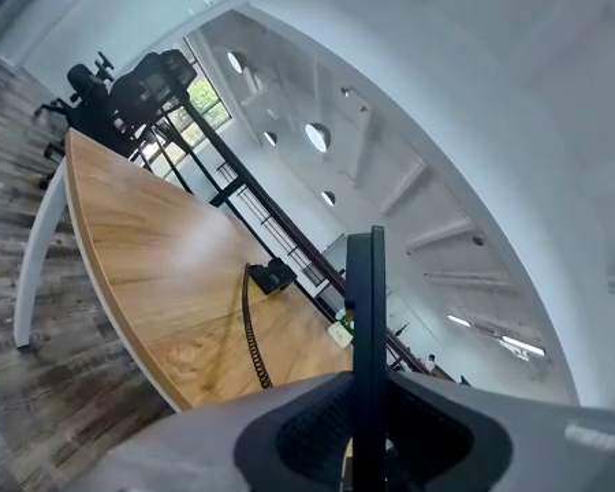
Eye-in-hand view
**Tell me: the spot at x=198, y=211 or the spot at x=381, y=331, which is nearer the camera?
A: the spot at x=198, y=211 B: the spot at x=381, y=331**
B

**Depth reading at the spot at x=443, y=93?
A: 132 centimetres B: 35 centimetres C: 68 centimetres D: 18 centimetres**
A

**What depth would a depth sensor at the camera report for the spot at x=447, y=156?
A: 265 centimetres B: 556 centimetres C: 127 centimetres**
C

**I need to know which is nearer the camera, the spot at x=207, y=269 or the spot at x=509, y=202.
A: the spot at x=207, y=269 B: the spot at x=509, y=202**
A

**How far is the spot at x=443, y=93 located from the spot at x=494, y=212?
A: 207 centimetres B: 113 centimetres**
B

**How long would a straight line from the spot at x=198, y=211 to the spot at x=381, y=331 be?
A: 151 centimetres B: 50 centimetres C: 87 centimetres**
C

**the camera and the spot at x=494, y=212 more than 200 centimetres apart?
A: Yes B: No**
B

